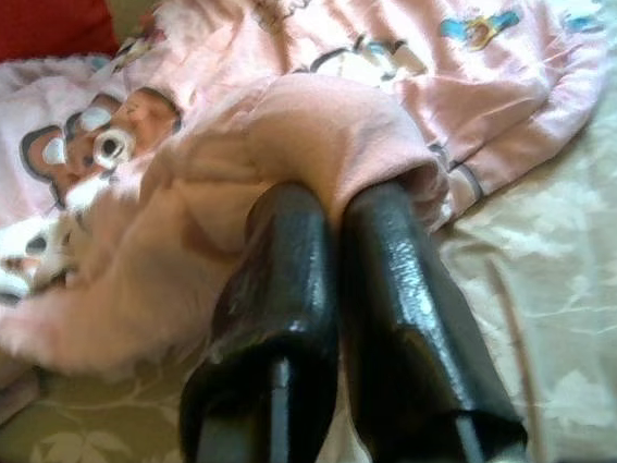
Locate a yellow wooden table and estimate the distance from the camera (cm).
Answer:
no yellow wooden table visible
Estimate the distance that separates the point at (16, 439) and the point at (571, 46). Report lengths in cm.
Answer:
73.6 centimetres
Find the single pink blanket. Give the pixel, then the depth in cm.
Answer:
(330, 123), 8.6 centimetres
